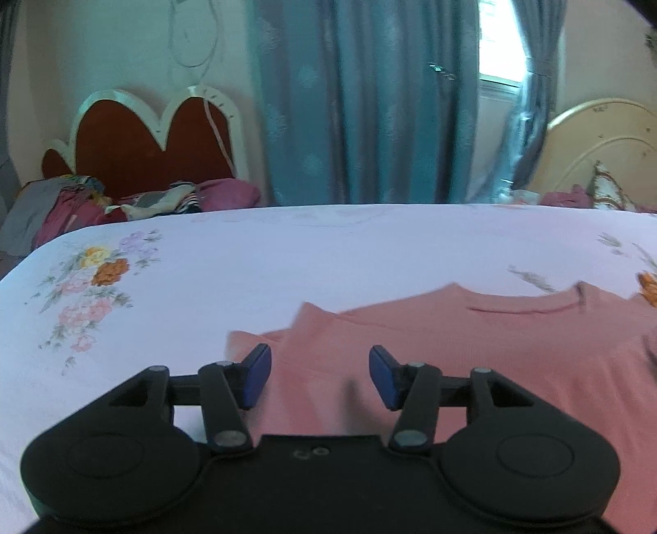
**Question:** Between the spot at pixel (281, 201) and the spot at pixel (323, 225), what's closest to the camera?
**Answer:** The spot at pixel (323, 225).

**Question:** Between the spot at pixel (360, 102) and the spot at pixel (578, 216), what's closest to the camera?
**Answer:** The spot at pixel (578, 216).

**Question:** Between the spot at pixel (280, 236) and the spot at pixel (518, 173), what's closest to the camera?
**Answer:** The spot at pixel (280, 236).

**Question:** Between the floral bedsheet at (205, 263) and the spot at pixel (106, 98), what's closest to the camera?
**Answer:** The floral bedsheet at (205, 263).

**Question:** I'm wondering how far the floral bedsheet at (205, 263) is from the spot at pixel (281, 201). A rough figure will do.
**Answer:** 93 cm.

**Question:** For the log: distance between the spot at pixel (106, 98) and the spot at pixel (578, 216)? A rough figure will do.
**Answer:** 177 cm.

